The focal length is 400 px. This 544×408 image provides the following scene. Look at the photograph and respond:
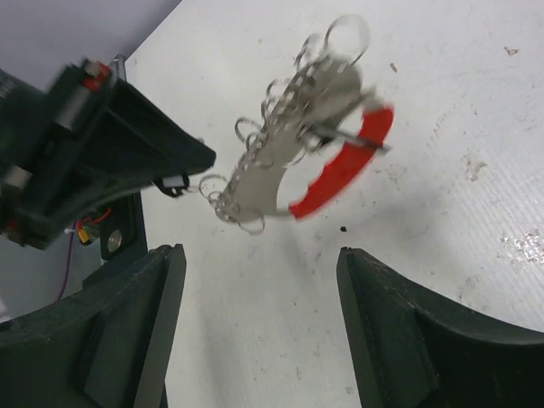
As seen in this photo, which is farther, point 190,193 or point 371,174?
point 190,193

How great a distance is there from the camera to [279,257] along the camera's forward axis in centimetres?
36.4

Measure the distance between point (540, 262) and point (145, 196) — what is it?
0.44 meters

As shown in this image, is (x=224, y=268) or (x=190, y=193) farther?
(x=190, y=193)

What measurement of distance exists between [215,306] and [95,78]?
24.9cm

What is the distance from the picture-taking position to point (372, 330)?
0.10 metres

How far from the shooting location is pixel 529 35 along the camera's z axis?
292 mm

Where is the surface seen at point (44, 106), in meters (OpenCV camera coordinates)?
(-0.114, -0.049, 0.195)

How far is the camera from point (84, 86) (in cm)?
21.3

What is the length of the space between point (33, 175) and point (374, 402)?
0.18 meters

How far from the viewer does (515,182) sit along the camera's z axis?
267 mm

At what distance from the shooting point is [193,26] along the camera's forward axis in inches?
23.13

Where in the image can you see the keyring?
(294, 153)

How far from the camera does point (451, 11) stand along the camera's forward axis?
337 mm

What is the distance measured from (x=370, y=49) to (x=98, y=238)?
43.5cm

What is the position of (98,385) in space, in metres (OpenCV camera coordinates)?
(-0.033, 0.035, 0.074)

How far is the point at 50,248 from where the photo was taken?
2.094ft
